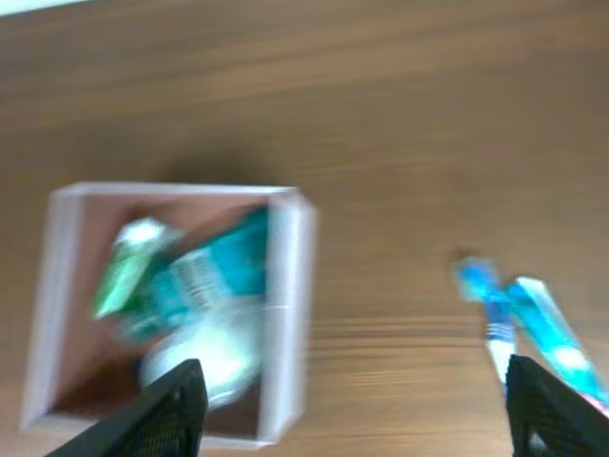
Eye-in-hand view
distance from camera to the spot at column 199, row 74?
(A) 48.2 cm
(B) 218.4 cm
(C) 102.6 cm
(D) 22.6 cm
A
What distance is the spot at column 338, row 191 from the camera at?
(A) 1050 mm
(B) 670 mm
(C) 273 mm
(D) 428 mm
D
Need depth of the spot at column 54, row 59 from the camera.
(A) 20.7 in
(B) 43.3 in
A
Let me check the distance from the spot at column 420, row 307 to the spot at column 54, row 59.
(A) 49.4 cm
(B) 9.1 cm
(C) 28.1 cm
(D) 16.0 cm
A
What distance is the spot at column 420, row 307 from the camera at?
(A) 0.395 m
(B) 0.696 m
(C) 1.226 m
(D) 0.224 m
A
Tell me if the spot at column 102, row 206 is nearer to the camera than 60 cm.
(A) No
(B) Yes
B
